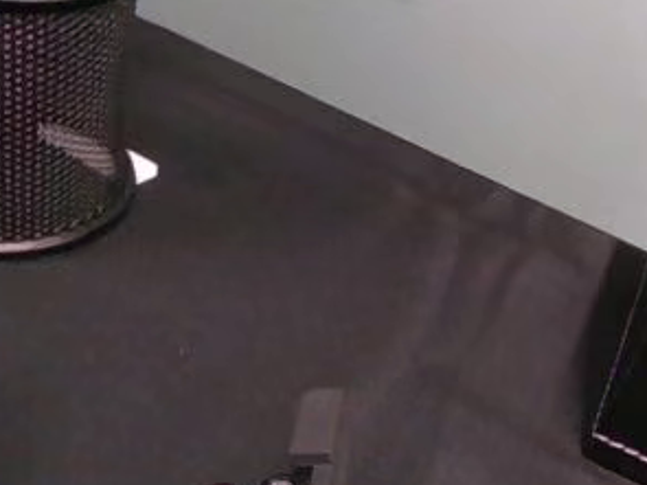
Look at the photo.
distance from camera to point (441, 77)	736 millimeters
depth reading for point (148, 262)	328 millimeters
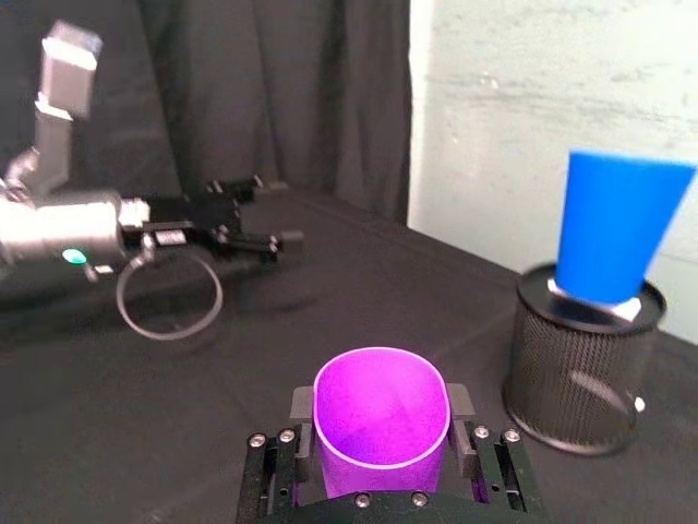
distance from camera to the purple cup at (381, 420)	175 millimeters
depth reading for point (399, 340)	396 millimeters
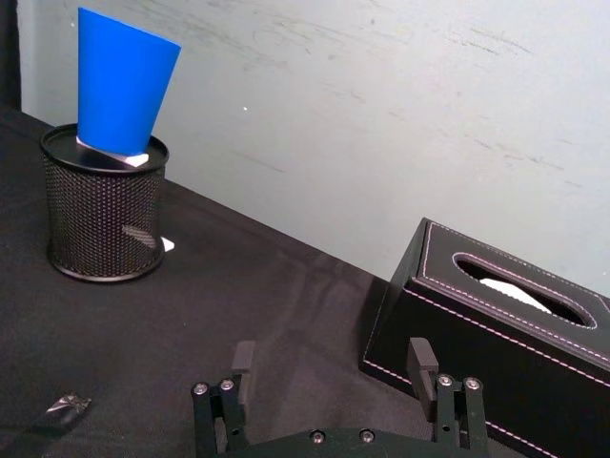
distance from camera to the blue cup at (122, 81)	233 millimeters
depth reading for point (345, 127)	668 millimeters
